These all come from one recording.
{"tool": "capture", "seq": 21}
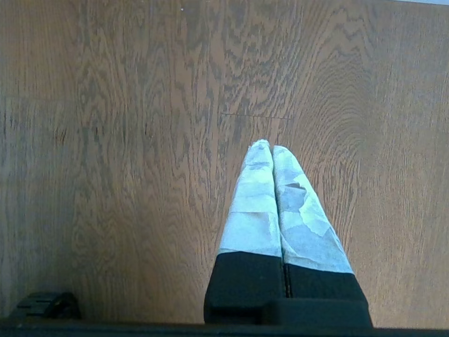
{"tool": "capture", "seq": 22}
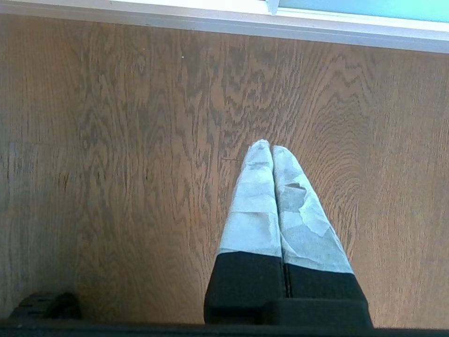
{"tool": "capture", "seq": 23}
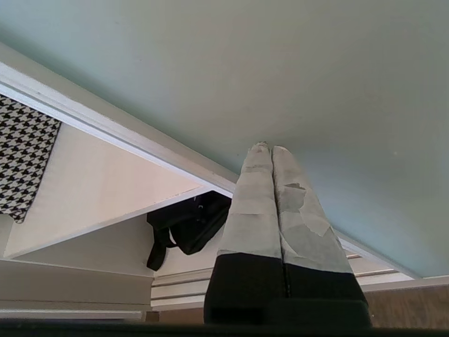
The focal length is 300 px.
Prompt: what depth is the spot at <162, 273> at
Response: Approximately 1072mm.

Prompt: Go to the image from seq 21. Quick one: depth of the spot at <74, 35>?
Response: Approximately 554mm.

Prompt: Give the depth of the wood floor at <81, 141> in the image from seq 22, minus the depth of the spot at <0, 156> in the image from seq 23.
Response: -142mm.

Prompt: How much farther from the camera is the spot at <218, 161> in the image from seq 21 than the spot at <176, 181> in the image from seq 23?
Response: 129mm.

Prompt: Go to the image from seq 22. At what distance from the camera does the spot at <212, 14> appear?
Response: Approximately 480mm.

